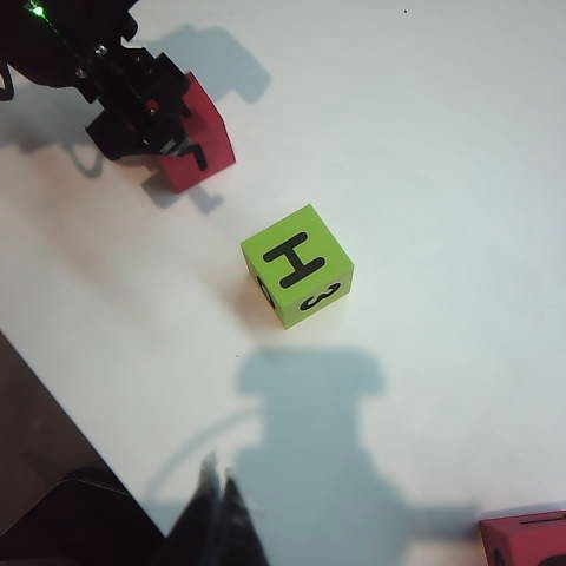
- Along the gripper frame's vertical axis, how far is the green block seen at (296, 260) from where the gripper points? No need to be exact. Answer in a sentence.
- The up/down move of the end effector in its own frame that lines it up with the green block seen at (296, 260) is 3 inches down.
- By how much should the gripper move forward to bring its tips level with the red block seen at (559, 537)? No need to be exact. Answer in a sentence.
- Measured along the approach axis, the fingertips are short of the red block seen at (559, 537) by 4 inches.
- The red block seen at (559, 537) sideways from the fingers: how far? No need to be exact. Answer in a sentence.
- The horizontal offset in the image from the tool tip to the red block seen at (559, 537) is 6 inches right.
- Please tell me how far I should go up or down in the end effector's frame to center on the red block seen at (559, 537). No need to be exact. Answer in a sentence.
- In the gripper's own frame, the red block seen at (559, 537)'s up/down displacement from the approach line is 6 inches down.
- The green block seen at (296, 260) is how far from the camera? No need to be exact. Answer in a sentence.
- The green block seen at (296, 260) is at a depth of 13 inches.
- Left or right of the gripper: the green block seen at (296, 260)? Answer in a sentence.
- Horizontally, the green block seen at (296, 260) is offset from the gripper to the right.
